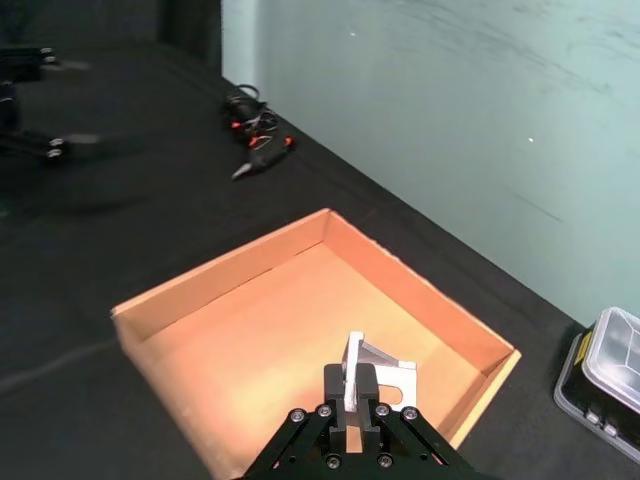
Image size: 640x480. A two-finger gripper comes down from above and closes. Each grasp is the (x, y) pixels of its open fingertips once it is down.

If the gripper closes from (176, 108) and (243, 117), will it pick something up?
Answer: No

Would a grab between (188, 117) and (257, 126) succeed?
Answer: No

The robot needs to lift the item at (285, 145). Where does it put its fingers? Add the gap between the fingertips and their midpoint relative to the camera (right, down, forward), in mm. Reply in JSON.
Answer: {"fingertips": [[226, 132], [295, 135]], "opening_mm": 89, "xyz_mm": [-73, -136, 501]}

